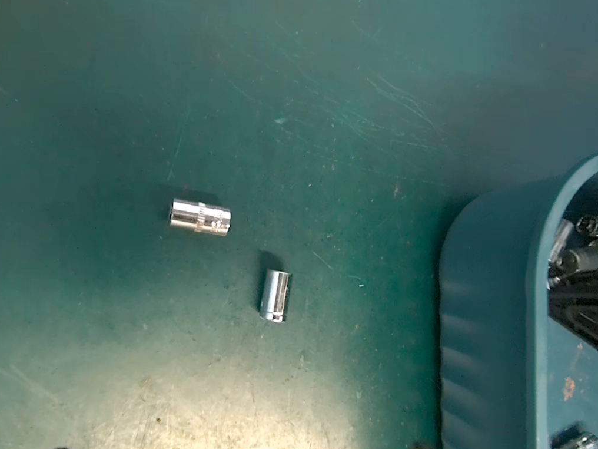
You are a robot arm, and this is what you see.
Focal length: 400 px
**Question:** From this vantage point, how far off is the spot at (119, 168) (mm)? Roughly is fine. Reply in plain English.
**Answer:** The depth of the spot at (119, 168) is 152 millimetres.

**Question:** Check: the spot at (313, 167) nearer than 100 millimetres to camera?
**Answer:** No.

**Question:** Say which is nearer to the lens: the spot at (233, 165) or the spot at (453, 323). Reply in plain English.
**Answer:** In the depth comparison of the spot at (233, 165) and the spot at (453, 323), the closer one is the spot at (233, 165).

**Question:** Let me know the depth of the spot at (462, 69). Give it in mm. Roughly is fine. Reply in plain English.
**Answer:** The camera is separated from the spot at (462, 69) by 222 millimetres.

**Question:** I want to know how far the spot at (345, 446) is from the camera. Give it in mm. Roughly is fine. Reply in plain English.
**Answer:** The estimated depth of the spot at (345, 446) from the camera is 200 millimetres.

